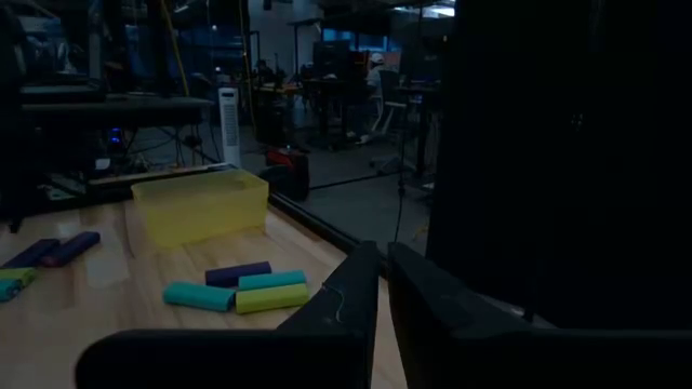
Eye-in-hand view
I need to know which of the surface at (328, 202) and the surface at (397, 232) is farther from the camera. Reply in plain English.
The surface at (328, 202) is the more distant one.
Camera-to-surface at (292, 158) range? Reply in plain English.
Roughly 2.89 m.
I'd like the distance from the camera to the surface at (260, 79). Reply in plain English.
About 4.54 m.
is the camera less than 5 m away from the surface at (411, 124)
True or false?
True
